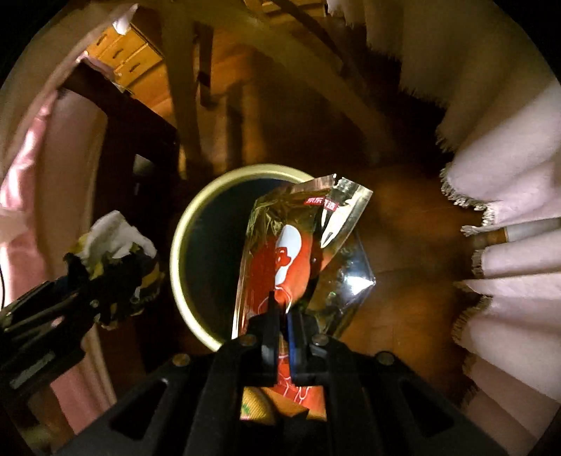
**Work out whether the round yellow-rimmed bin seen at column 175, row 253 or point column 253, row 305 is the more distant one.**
The round yellow-rimmed bin seen at column 175, row 253

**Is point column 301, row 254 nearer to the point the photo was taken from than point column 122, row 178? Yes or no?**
Yes

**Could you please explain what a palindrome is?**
A palindrome is a word or phrase that reads the same forwards and backwards, such as "level".

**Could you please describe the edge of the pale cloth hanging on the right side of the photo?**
The cloth's edge is ruffled and has a frayed, fringe-like trim.

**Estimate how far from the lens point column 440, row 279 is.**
36.9 cm

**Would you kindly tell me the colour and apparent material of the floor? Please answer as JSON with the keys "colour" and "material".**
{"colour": "brown", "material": "wood"}

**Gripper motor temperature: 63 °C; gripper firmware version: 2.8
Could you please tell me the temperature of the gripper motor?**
The gripper motor temperature is 63 °C.

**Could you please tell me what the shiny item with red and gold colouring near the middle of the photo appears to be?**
A foil snack wrapper

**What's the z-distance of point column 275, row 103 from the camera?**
53.4 cm

